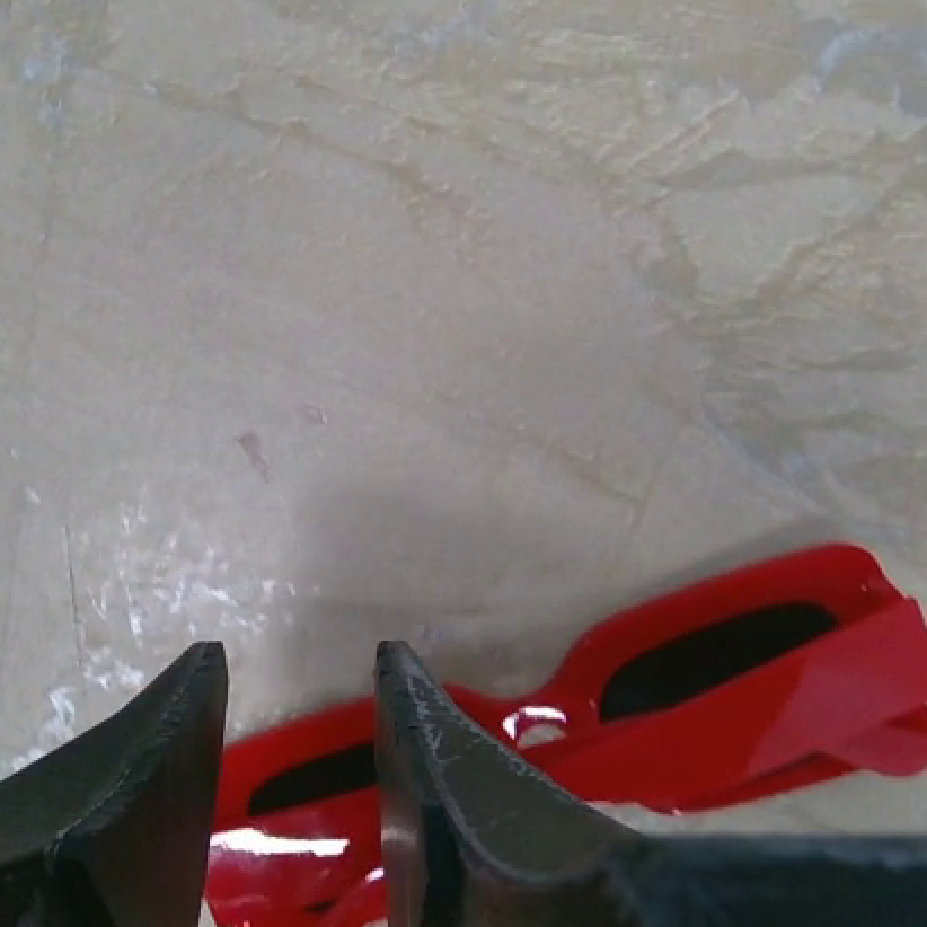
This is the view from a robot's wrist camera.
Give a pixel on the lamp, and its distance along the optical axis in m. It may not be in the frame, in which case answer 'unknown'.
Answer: unknown
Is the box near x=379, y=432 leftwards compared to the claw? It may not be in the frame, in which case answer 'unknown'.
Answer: unknown
